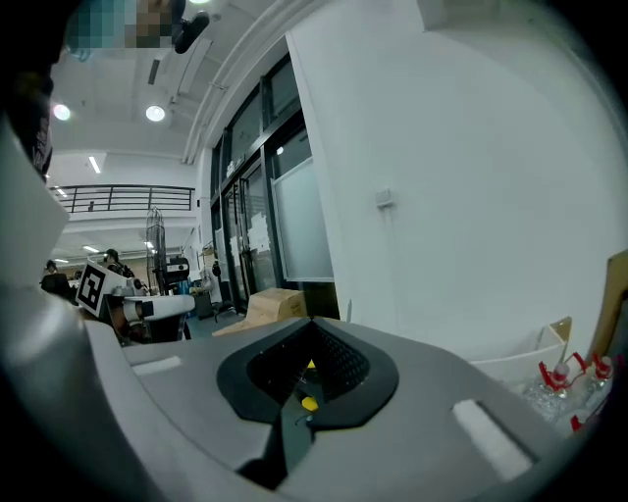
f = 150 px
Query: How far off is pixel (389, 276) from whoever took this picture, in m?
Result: About 0.689 m from the camera.
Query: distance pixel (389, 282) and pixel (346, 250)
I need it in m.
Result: Best guess: 0.284 m.
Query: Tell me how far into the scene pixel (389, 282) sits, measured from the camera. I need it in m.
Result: Close to 0.689 m.
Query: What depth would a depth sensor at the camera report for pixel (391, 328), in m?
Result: It's roughly 0.685 m from the lens.
